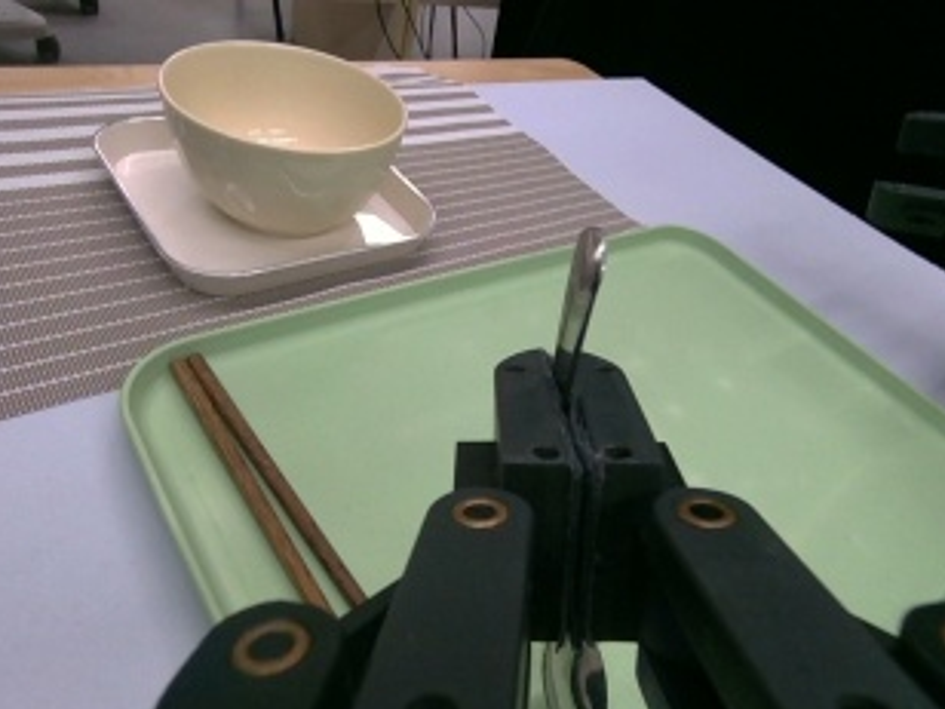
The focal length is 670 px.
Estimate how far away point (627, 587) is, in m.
0.080
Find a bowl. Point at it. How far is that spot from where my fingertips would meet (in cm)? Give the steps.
Where the fingertips would meet: at (547, 406), depth: about 11.2 cm
Bowl: at (286, 124), depth: about 38.2 cm
Ahead = object depth - fingertip depth = 38.2 - 11.2 = 27.0 cm
Right of the fingertips: about -12.4 cm
Down from the fingertips: about -14.6 cm
Distance = sqrt(ahead^2 + right^2 + down^2) = sqrt(27.0^2 + (-12.4)^2 + (-14.6)^2) = 33.1 cm
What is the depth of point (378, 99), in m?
0.369
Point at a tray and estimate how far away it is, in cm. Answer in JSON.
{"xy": [207, 240], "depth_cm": 33.5}
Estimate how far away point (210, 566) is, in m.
0.216
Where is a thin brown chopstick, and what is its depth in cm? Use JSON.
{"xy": [210, 422], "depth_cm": 25.1}
